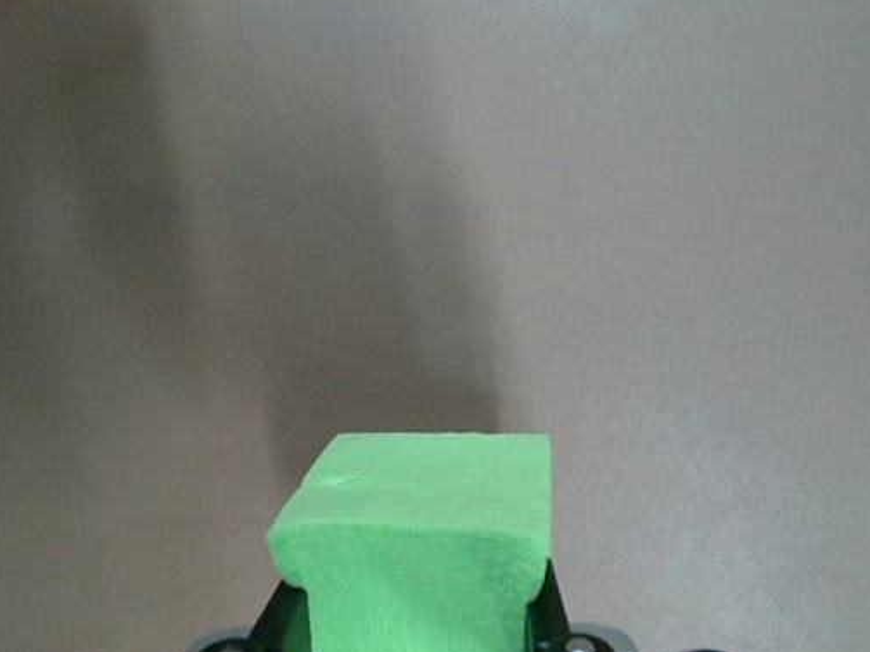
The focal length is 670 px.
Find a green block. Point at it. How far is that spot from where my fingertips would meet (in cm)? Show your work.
Where the fingertips would meet: pixel (422, 590), depth ~ 16.4 cm
Green block: pixel (414, 535), depth ~ 13.4 cm
Ahead = object depth - fingertip depth = 13.4 - 16.4 = -3.0 cm
Right of the fingertips ~ 0.0 cm
Down from the fingertips ~ -2.2 cm
Distance = sqrt(ahead**2 + right**2 + down**2) = sqrt((-3.0)**2 + 0.0**2 + (-2.2)**2) = 3.7 cm
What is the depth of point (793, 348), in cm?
22.5
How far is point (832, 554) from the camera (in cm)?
22.5
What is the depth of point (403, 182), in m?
0.234
